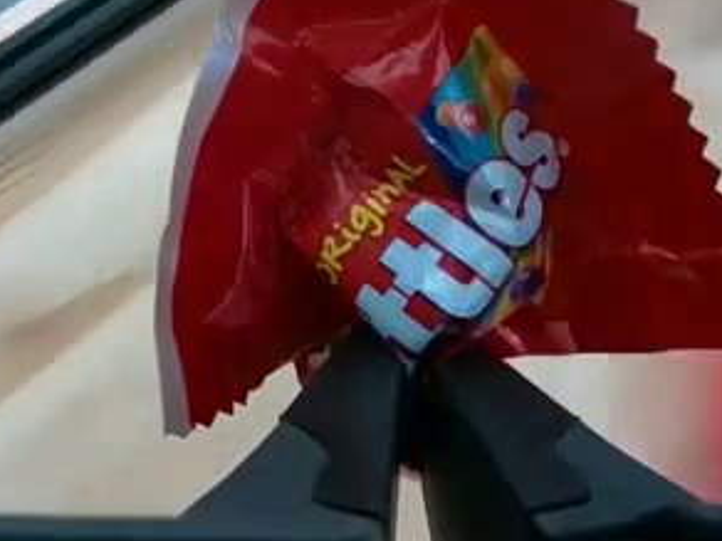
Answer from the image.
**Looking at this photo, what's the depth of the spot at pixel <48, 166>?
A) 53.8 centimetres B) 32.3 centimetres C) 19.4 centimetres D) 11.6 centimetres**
B

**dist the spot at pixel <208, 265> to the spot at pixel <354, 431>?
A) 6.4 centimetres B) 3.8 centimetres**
B

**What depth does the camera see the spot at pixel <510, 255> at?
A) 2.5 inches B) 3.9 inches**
B

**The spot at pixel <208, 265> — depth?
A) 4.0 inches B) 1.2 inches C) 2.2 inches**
A

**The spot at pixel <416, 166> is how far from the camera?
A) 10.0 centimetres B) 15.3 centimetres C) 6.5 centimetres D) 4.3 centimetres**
A

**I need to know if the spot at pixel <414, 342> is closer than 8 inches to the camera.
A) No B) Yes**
B

